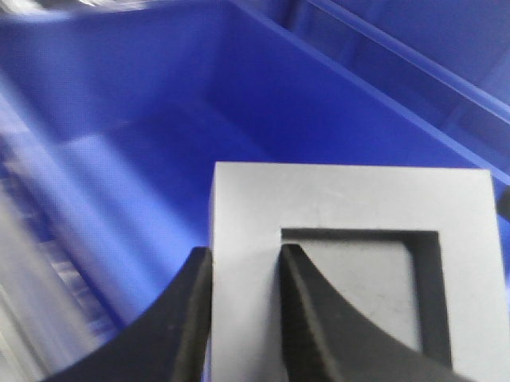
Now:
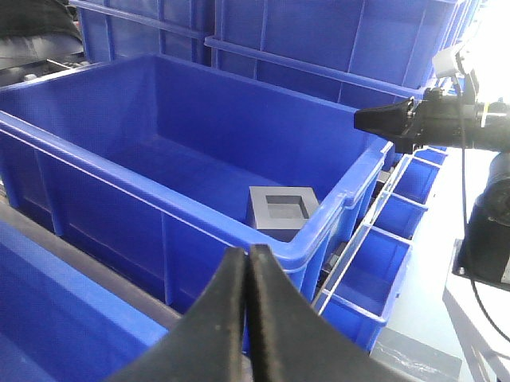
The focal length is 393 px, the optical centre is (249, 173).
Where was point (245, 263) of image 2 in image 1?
on the gripper
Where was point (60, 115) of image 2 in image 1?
[79, 62]
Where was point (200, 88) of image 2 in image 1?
[274, 62]
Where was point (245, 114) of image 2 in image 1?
[326, 118]
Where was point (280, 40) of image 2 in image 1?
[400, 18]
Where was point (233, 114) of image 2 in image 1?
[308, 111]
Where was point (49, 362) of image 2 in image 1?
out of view
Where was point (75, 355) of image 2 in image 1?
out of view
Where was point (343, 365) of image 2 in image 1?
on the gripper
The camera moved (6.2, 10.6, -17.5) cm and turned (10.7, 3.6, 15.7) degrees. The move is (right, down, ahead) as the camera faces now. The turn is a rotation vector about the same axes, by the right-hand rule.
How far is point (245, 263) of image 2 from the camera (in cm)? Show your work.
Same point in image 1: it moves with the camera, so can't triangulate
Depth by eye ≈ 10.4 cm
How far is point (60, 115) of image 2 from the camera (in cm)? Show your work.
Same point in image 1: (79, 62)
Lens distortion: small
Corrected for the turn = (79, 62) rotated by (-10.7, -3.6, -15.7) degrees = (39, 188)
Shift in y = 188 - 115 = 73 px
Pixels from centre = 188 - 173 = 15 px
Depth = (focal length · move down - pixels from centre · move ahead) / shift = (393 · 10.6 - 15 · (-17.5)) / 73 = (4165.8 - (-262.5)) / 73 = 4428.3 / 73 = 60.7 cm
